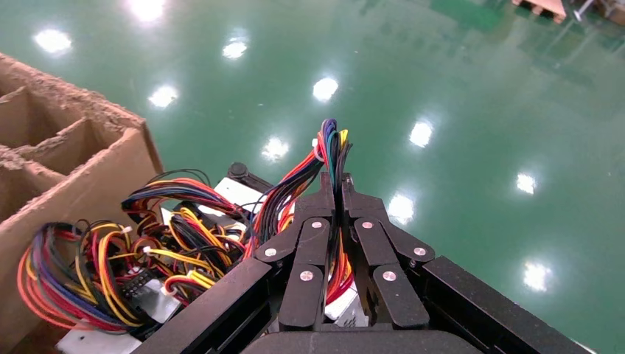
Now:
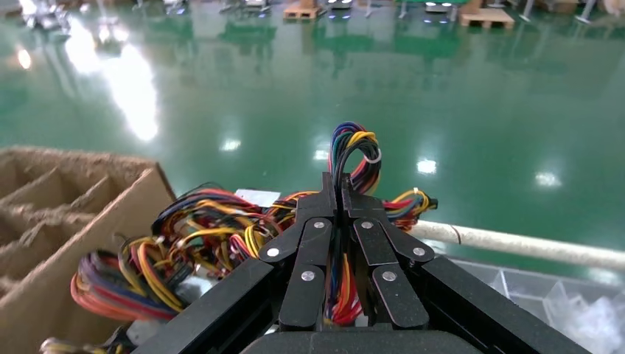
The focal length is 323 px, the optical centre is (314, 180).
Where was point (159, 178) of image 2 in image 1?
[143, 139]
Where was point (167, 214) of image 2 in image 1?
[142, 195]
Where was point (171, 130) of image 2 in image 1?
[172, 22]
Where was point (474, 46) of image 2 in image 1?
[514, 29]
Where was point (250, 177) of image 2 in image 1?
[245, 106]
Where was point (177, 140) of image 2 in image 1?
[176, 36]
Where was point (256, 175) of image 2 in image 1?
[251, 102]
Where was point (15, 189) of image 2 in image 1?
out of view
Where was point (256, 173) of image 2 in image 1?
[251, 100]
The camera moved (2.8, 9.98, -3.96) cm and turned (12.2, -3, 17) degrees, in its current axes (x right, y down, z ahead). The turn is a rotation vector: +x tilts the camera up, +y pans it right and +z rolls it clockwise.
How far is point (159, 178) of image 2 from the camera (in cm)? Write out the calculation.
In image 1: (143, 139)
Lens distortion: small
Corrected for the turn = (143, 139) rotated by (-12.2, 3, -17) degrees = (168, 256)
Parallax in y = 256 - 178 = 78 px
Pixels from centre = 256 - 180 = 76 px
Depth = (focal length × move down - pixels from centre × move ahead) / parallax = (323 × 9.98 - 76 × (-3.96)) / 78 = (3223.54 - (-300.96)) / 78 = 3524.5 / 78 = 45.2 cm
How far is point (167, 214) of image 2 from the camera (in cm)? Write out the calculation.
In image 1: (142, 195)
Lens distortion: small
Corrected for the turn = (142, 195) rotated by (-12.2, 3, -17) degrees = (177, 313)
Parallax in y = 313 - 214 = 99 px
Pixels from centre = 313 - 180 = 133 px
Depth = (focal length × move down - pixels from centre × move ahead) / parallax = (323 × 9.98 - 133 × (-3.96)) / 99 = (3223.54 - (-526.68)) / 99 = 3750.22 / 99 = 37.9 cm
